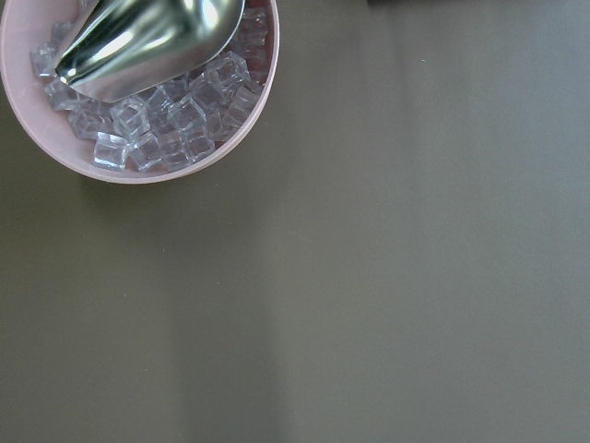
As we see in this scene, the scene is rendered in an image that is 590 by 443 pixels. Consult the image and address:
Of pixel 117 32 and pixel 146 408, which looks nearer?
pixel 117 32

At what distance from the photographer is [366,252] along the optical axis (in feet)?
1.227

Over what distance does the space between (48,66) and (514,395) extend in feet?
1.513

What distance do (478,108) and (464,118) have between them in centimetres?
1.5

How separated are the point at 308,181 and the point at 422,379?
0.652 ft

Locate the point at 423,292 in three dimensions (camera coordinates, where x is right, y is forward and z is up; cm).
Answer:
(11.1, 37.0, -6.2)

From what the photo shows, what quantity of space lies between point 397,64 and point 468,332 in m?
0.242

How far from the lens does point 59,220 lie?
39.2cm

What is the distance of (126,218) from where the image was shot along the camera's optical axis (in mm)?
388

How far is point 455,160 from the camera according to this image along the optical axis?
1.218 ft

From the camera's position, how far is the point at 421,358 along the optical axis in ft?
1.210

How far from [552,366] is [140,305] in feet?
1.192

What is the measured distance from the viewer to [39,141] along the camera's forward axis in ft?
0.971

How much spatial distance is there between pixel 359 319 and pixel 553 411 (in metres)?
0.180

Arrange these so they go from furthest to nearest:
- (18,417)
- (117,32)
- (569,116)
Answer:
(18,417) > (569,116) > (117,32)

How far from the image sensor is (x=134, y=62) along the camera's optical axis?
11.72 inches

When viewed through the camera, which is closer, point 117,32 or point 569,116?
point 117,32

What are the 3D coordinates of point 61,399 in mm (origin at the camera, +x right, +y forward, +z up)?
(-214, 388, -163)

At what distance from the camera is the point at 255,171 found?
0.382 meters

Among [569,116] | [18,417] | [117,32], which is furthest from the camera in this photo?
[18,417]

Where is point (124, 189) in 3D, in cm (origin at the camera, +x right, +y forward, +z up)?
(-15.6, 38.9, 2.8)

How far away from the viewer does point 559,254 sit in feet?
1.193

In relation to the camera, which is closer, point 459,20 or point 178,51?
point 178,51
